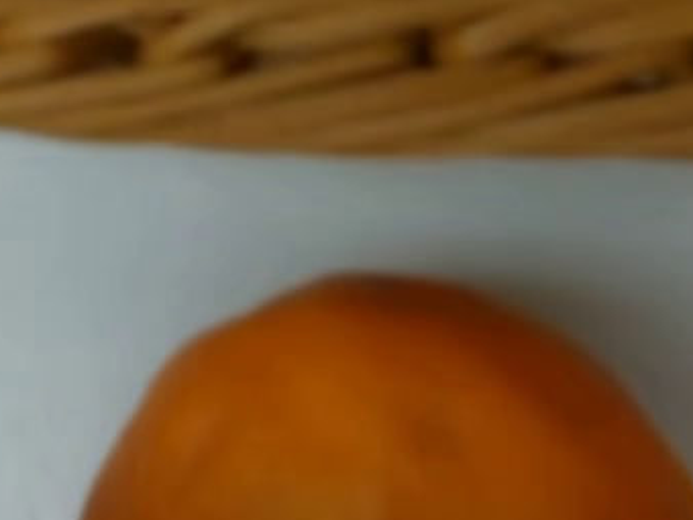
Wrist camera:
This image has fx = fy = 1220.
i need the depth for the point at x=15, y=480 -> 19 cm
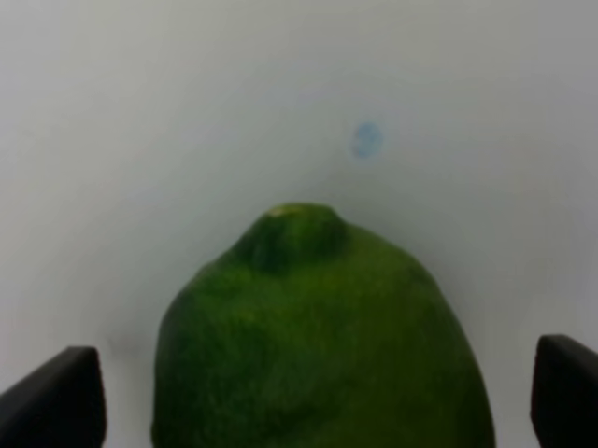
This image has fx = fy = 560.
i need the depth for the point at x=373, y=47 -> 13 cm
